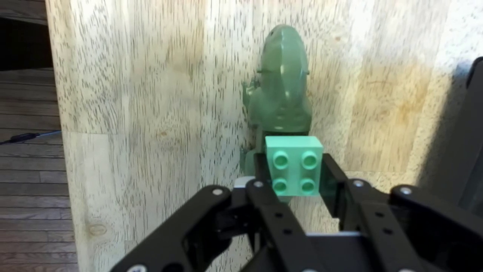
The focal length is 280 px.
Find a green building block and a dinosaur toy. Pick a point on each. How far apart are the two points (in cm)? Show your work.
Green building block: pixel (294, 166), depth ≈ 15.9 cm
Dinosaur toy: pixel (285, 83), depth ≈ 16.9 cm
Difference in the image plane ≈ 5.0 cm
Depth difference = 16.9 - 15.9 = 1.0 cm
Distance = √(difference in the image plane² + depth difference²) = √(5.0² + 1.0²) = 5.1 cm
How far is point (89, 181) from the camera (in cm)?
22.9
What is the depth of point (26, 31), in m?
0.598
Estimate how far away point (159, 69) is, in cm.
20.8
